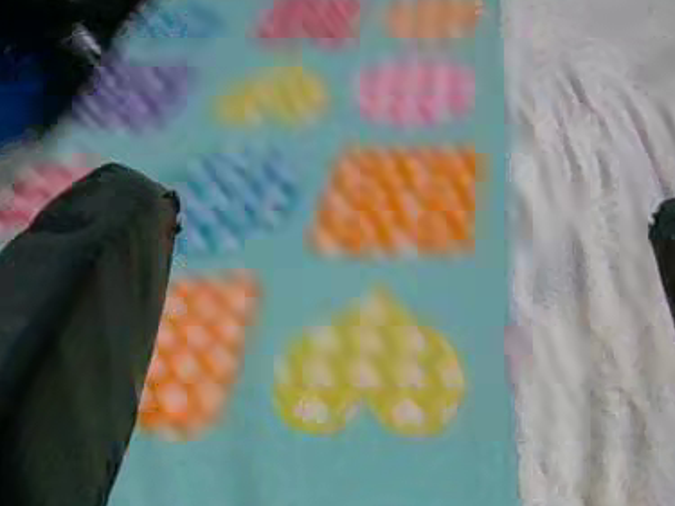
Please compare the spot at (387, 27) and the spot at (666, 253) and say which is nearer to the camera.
I'd say the spot at (666, 253).
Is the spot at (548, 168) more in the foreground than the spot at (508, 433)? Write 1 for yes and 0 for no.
0
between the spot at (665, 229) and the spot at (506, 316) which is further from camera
The spot at (506, 316) is the farther one.
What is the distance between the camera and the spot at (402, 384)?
I'd say 50.2 cm.
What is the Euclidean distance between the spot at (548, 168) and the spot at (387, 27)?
roughly 31.7 cm
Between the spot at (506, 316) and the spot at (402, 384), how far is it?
Around 9.3 cm.
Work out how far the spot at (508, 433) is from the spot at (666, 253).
Roughly 38.4 cm in a straight line.
